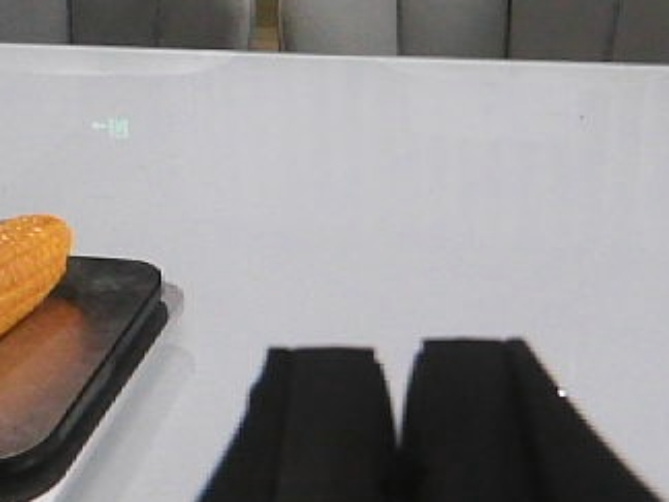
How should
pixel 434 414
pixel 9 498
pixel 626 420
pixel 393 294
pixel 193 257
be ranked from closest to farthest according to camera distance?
pixel 434 414, pixel 9 498, pixel 626 420, pixel 393 294, pixel 193 257

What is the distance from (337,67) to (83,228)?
1.089ft

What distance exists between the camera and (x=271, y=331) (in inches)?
19.65

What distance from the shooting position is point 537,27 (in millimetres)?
1126

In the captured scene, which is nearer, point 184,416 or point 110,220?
point 184,416

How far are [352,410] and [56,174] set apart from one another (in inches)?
23.97

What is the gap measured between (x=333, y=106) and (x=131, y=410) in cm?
38.5

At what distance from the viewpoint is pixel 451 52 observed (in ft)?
3.784

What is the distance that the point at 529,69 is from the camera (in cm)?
84.5

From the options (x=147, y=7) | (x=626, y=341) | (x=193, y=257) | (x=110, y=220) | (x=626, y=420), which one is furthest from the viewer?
(x=147, y=7)

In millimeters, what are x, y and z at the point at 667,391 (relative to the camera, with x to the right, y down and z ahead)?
(145, 61, 449)

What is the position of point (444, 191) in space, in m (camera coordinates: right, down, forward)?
(0.069, -0.037, 0.635)

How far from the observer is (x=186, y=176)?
667mm

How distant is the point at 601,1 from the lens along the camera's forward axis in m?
1.078

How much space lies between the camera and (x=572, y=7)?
43.19 inches

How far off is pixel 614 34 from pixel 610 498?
3.475 feet

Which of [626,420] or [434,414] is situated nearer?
[434,414]

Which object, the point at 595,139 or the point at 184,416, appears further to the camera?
the point at 595,139

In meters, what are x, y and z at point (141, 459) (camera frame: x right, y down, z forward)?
(-0.076, 0.081, 0.418)

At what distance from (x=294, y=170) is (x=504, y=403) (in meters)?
0.577

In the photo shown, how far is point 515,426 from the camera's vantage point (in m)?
0.098

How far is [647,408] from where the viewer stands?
0.439 meters

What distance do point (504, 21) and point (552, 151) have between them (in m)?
0.503
